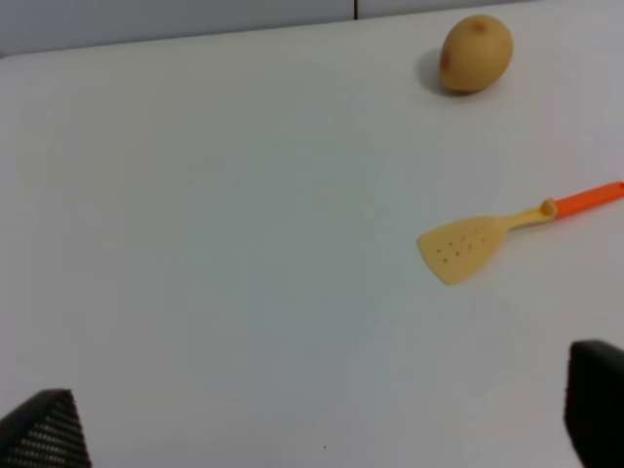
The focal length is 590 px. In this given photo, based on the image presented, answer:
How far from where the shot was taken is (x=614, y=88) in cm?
58.2

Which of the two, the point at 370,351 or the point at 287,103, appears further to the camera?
the point at 287,103

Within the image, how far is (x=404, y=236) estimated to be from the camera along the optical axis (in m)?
0.484

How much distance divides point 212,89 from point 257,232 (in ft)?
0.683

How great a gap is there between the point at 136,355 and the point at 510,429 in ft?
0.847

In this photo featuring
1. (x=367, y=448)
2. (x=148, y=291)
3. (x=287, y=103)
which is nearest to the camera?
(x=367, y=448)

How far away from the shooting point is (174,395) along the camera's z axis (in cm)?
40.6

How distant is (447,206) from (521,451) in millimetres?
206

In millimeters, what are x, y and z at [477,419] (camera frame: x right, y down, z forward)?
(107, 122, 385)

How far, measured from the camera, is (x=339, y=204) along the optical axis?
0.512 m

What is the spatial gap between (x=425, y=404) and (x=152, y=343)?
0.197 meters

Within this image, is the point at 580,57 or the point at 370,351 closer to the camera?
the point at 370,351

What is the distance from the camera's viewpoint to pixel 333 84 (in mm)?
621

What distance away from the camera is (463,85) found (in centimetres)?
56.8

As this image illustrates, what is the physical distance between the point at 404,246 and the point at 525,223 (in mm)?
96

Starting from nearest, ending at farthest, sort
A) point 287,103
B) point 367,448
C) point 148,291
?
point 367,448, point 148,291, point 287,103

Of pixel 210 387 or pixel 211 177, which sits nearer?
pixel 210 387

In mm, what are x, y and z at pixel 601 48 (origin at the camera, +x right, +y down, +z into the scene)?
(302, -189, 624)

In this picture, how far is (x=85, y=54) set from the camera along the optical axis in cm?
68.0

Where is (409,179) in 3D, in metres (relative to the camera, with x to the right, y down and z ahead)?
(0.088, -0.044, 0.525)

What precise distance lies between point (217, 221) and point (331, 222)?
3.85 inches

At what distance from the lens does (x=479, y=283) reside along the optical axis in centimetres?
45.1

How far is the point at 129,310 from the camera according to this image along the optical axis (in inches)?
17.83
